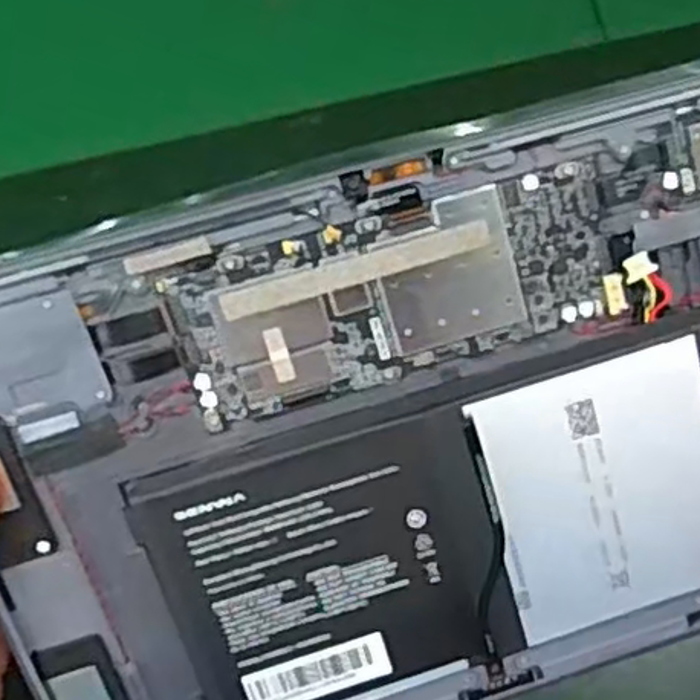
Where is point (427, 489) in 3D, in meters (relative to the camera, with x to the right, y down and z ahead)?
(0.023, 0.041, 0.272)

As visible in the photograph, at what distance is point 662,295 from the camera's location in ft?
0.865

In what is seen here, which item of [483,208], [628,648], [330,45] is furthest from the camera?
[330,45]

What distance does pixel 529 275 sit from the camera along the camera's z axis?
264 mm

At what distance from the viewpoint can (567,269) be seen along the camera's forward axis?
0.868ft

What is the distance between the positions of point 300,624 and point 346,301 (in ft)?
0.317

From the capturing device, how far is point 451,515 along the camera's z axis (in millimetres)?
274

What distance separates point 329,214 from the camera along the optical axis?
258 mm

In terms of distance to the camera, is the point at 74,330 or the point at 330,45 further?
the point at 330,45

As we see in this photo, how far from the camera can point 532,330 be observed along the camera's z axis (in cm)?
26.7

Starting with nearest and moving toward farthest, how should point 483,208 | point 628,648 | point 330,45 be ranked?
point 483,208 → point 628,648 → point 330,45

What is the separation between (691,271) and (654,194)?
0.025 m

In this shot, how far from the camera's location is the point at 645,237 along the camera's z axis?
263 millimetres

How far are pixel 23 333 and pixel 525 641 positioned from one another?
6.61 inches

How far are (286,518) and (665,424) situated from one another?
0.381 feet

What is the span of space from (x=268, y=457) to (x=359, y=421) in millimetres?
28

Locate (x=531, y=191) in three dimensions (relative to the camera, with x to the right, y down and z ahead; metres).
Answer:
(0.050, -0.044, 0.260)

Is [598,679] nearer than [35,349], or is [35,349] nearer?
[35,349]

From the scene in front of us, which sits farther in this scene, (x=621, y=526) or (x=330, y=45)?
(x=330, y=45)

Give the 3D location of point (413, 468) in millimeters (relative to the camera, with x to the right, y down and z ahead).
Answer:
(19, 35, 271)

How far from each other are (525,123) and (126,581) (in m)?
0.169

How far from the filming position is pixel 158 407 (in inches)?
10.45

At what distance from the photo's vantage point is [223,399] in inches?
10.47
